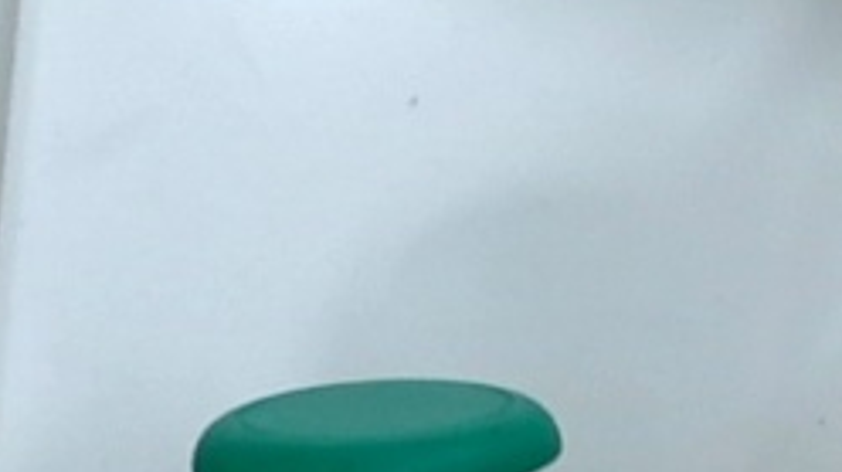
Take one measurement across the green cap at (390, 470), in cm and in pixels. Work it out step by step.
Real size ≈ 3.5 cm
Opposite edges: (195, 470), (538, 470)
Apparent size = 538 − 195 = 343 px
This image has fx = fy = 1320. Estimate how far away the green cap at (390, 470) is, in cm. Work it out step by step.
Depth = focal length × real size ÷ apparent size = 1320 × 3.5 ÷ 343 = 13.5 cm
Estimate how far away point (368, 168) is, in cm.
18.5
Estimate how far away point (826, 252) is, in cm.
19.1
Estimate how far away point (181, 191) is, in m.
0.183
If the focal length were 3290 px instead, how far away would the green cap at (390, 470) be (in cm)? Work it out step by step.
Depth = focal length × real size ÷ apparent size = 3290 × 3.5 ÷ 343 = 33.6 cm
